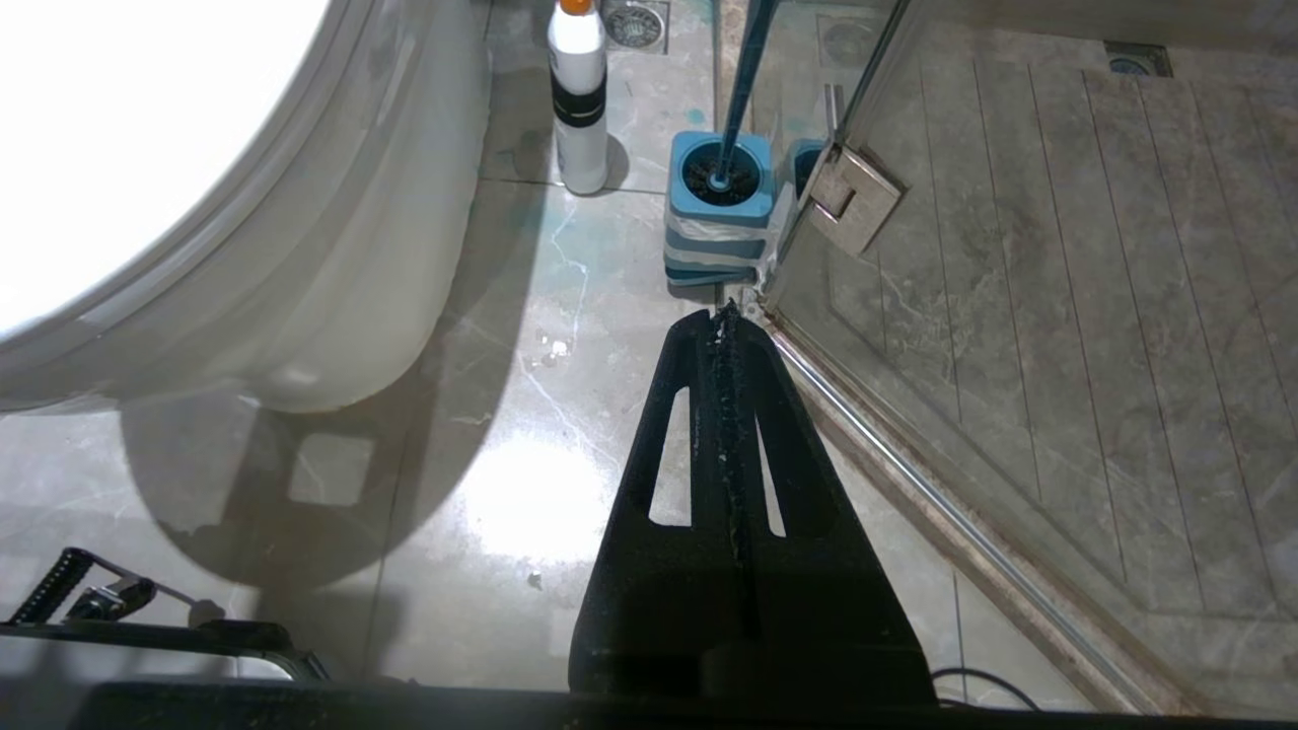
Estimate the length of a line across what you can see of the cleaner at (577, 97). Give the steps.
Actual size ~ 5.4 cm
Endpoints: (553, 98), (606, 96)
Apparent size = sqrt((606 - 553)**2 + (98 - 96)**2) = 53 px
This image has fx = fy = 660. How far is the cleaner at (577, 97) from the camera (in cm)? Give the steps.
Distance from the camera = focal length * actual size / apparent size = 660 * 5.4 / 53 = 67.2 cm
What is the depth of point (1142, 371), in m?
0.43
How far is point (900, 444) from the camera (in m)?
0.67
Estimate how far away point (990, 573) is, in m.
0.64
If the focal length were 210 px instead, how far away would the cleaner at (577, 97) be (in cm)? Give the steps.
Distance from the camera = focal length * actual size / apparent size = 210 * 5.4 / 53 = 21.4 cm
